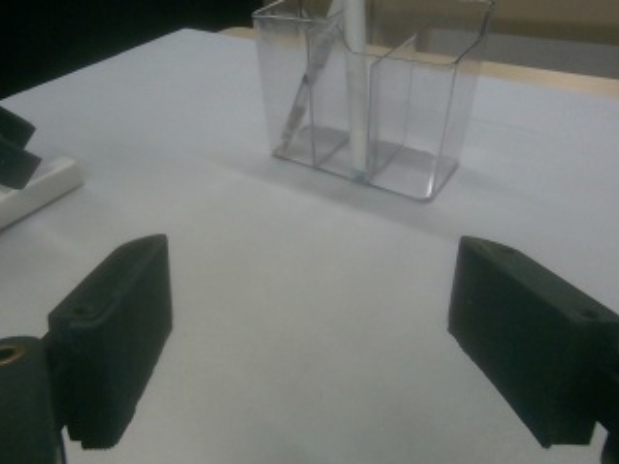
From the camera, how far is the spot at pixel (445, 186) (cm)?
about 28.6 cm
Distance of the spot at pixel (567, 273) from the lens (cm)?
about 22.4 cm
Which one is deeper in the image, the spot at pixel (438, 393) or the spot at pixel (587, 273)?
the spot at pixel (587, 273)
